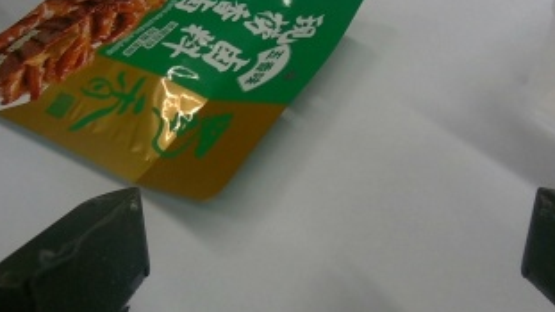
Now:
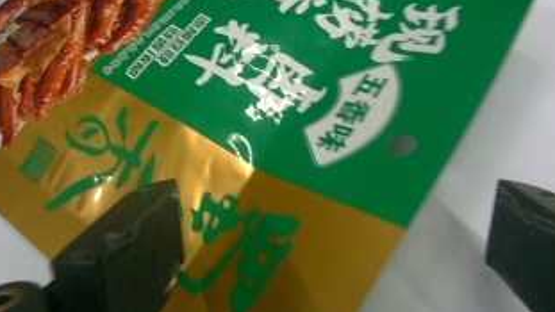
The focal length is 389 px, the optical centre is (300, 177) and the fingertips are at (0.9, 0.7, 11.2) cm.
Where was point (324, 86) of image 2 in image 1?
[249, 57]
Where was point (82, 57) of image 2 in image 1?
[90, 46]
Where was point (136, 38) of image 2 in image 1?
[128, 34]
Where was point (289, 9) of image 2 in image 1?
[228, 19]
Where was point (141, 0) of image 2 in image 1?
[129, 16]
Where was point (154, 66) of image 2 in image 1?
[142, 49]
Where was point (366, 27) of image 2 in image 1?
[274, 28]
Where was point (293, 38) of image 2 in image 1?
[230, 33]
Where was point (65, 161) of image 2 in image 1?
[81, 103]
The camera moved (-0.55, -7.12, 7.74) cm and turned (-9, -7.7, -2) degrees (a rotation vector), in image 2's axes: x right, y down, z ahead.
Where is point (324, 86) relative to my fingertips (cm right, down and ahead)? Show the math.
Match in image 1: (249, 57)
Lens distortion: small
Corrected for the turn = (249, 57) rotated by (9, 7.7, 2) degrees = (306, -14)
Disparity in y = -14 - 86 = -100 px
Pixels from centre = -14 - 177 = -191 px
Depth = (focal length · move down - pixels from centre · move ahead) / disparity = (389 · (-7.12) - (-191) · 7.74) / (-100) = (-2769.68 - (-1478.34)) / (-100) = -1291.34 / (-100) = 12.9 cm
Right of the camera = (x - centre x) · depth / focal length = (324 - 300) · 12.9 / 389 = 0.8 cm
Down from the camera = (y - centre y) · depth / focal length = (86 - 177) · 12.9 / 389 = -3.0 cm
From the fingertips = (right, down, depth) - fingertips = (0.8, -3.0, 12.9) - (0.9, 0.7, 11.2) = (-0.1, -3.7, 1.7) cm
Would closing now pinch that exact spot? no
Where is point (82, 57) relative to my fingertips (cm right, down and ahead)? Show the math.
Match in image 1: (90, 46)
Lens distortion: small
Corrected for the turn = (90, 46) rotated by (9, 7.7, 2) degrees = (148, -22)
Disparity in y = -22 - 57 = -79 px
Pixels from centre = -22 - 177 = -199 px
Depth = (focal length · move down - pixels from centre · move ahead) / disparity = (389 · (-7.12) - (-199) · 7.74) / (-79) = (-2769.68 - (-1540.26)) / (-79) = -1229.42 / (-79) = 15.6 cm
Right of the camera = (x - centre x) · depth / focal length = (82 - 300) · 15.6 / 389 = -8.7 cm
Down from the camera = (y - centre y) · depth / focal length = (57 - 177) · 15.6 / 389 = -4.8 cm
From the fingertips = (right, down, depth) - fingertips = (-8.7, -4.8, 15.6) - (0.9, 0.7, 11.2) = (-9.6, -5.5, 4.4) cm
Would closing now pinch that exact spot? no
